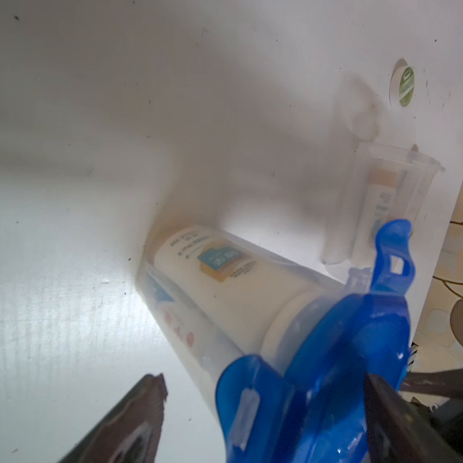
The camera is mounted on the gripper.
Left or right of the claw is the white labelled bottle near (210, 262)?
left
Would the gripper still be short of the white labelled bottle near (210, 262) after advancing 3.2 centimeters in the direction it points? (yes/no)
yes
